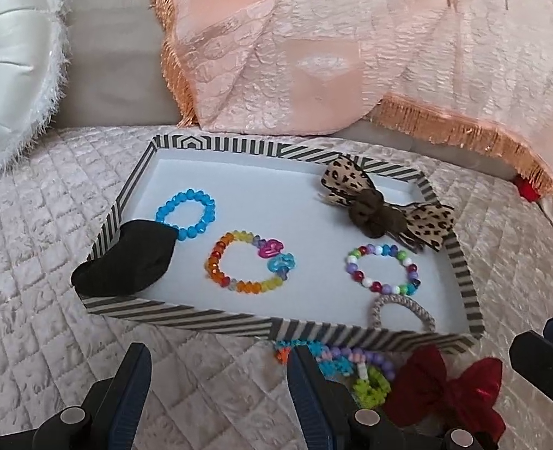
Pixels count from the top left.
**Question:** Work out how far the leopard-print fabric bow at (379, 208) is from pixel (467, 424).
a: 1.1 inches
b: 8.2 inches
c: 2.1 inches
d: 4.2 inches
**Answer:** b

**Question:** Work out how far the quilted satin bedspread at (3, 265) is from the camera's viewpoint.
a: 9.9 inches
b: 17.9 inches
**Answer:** a

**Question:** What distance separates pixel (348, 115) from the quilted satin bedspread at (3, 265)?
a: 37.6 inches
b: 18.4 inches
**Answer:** b

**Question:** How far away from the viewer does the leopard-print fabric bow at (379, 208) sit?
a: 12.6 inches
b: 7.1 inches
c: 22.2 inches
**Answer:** a

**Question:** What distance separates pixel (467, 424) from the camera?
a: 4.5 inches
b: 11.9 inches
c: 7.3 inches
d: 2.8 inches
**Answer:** c

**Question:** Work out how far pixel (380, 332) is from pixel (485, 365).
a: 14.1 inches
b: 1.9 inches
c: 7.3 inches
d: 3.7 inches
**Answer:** d

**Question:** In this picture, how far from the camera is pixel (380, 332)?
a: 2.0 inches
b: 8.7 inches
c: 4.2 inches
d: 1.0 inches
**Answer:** b

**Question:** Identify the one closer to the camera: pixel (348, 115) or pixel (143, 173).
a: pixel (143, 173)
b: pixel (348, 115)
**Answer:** a

